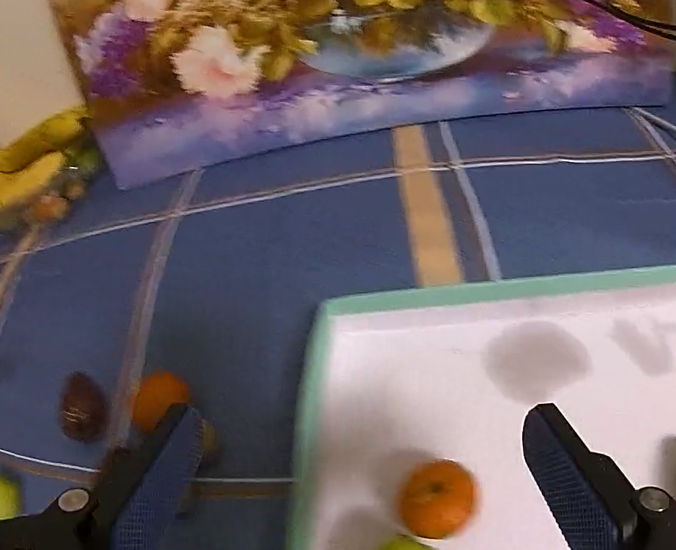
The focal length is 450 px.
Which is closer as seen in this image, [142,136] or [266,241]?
[266,241]

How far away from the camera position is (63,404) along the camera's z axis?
237 mm

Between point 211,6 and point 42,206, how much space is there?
293 millimetres

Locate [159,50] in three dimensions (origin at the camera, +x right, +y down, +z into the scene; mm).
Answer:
(-165, -206, 346)

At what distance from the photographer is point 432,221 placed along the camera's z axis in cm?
29.5

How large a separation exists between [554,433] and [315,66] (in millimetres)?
354

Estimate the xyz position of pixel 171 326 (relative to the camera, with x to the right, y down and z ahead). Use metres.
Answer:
(-0.115, 0.035, 0.291)

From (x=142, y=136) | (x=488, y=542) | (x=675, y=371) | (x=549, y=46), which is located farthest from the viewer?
(x=142, y=136)

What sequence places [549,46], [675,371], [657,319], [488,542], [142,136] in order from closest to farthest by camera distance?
[488,542]
[675,371]
[657,319]
[549,46]
[142,136]

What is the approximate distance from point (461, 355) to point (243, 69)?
11.89 inches

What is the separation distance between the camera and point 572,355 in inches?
8.45

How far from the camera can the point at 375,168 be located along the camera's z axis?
351mm

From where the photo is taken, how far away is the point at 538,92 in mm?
355

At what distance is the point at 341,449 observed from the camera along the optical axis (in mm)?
212

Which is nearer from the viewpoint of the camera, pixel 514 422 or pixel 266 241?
pixel 514 422

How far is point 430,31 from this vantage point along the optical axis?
1.088 feet

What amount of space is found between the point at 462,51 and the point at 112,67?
1.067 feet

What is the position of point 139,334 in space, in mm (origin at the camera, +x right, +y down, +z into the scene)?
(-143, 42, 293)

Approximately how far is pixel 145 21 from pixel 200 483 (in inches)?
14.81

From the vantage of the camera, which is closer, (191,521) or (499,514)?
(499,514)

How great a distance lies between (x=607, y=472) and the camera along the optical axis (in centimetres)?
7.1

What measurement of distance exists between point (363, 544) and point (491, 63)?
1.230ft

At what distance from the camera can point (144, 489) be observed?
0.075m
